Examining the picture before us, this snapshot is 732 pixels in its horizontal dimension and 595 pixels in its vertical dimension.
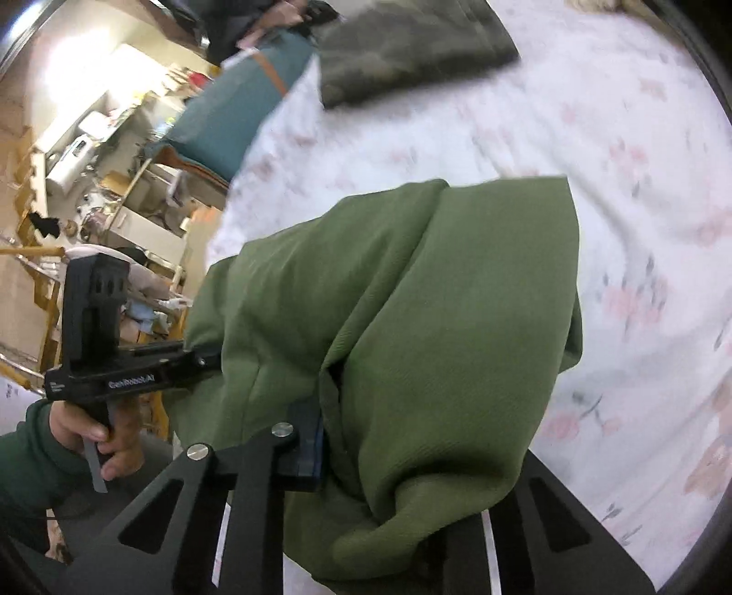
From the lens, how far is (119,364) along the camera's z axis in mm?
136

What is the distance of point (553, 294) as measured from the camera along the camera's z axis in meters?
0.063

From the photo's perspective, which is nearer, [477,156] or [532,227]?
[532,227]

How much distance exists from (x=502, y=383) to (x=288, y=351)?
0.098m

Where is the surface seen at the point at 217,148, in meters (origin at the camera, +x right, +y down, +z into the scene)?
(-0.272, -0.308, 0.450)

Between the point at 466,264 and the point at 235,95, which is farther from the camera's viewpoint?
the point at 235,95

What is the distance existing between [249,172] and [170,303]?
130.3 centimetres

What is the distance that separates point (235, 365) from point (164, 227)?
2911 millimetres

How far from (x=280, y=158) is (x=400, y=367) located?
1.540ft

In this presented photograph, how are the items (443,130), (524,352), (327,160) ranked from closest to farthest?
(524,352)
(443,130)
(327,160)

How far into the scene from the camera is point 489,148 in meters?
0.206

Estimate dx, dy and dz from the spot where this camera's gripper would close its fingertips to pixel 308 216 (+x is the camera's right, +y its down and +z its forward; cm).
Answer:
(-5.6, -14.1, 19.3)

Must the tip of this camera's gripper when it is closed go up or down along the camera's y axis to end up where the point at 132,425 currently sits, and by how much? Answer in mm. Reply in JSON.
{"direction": "down", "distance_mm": 66}

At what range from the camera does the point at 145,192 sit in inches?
76.16

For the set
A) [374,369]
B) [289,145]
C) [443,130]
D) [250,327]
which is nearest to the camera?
[374,369]

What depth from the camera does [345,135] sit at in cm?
35.5

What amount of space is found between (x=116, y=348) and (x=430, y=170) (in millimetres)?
320

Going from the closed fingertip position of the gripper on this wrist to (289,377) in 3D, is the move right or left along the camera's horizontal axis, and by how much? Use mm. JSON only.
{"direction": "left", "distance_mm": 32}

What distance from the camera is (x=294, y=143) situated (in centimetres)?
42.0

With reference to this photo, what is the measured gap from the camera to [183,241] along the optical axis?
2.197 m

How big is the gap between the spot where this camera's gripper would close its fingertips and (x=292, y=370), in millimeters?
31

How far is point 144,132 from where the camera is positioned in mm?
2041

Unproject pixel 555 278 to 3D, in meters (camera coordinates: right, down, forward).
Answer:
(0.057, -0.007, 0.065)

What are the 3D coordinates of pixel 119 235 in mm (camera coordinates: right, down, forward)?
(-1890, -548, 1622)

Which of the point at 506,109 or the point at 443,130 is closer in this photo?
the point at 506,109

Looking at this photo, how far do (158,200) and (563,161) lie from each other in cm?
306.0

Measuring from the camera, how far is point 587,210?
0.135 meters
